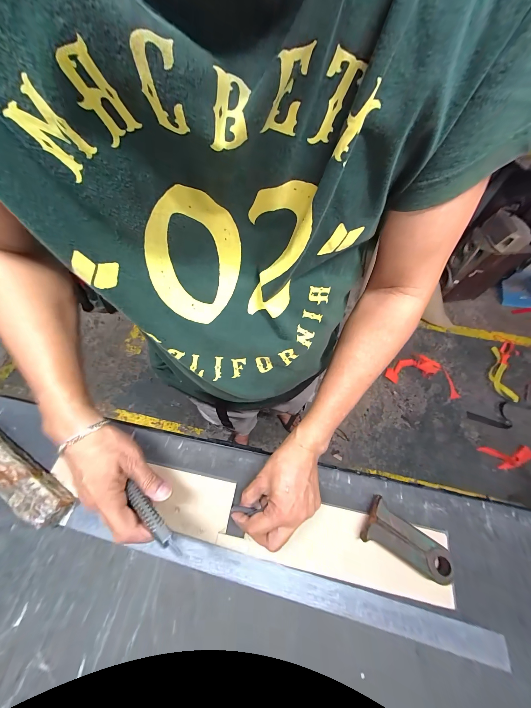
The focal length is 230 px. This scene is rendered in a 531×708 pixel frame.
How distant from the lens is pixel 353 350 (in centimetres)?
29.2

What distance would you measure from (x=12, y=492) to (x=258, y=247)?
1.458ft

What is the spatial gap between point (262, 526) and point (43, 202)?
351mm

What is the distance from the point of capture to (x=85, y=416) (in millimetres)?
254

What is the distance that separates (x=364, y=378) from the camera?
0.295m

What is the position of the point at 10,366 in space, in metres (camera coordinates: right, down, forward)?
(-1.542, 0.076, 1.385)

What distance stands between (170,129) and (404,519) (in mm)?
457

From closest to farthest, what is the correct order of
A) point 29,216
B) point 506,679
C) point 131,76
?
1. point 131,76
2. point 29,216
3. point 506,679

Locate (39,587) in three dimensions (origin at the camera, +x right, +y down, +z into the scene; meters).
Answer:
(-0.288, 0.298, 0.293)

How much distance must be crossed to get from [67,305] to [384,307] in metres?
0.400

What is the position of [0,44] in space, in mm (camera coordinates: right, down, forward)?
(-118, -137, 102)

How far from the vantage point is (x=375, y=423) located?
1242 millimetres

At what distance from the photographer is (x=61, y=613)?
281 mm

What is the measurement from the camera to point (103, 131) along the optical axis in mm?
125

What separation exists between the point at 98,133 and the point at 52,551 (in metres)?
0.467

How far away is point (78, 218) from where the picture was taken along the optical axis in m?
0.160

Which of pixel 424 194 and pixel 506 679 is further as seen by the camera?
pixel 506 679

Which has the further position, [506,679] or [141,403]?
[141,403]

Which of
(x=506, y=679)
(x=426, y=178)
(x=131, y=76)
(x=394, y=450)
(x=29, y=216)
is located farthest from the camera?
(x=394, y=450)

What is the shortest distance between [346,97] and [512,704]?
601 millimetres

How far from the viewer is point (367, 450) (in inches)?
46.48

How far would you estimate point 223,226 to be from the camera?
7.32 inches

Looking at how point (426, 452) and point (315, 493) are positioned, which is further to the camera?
point (426, 452)
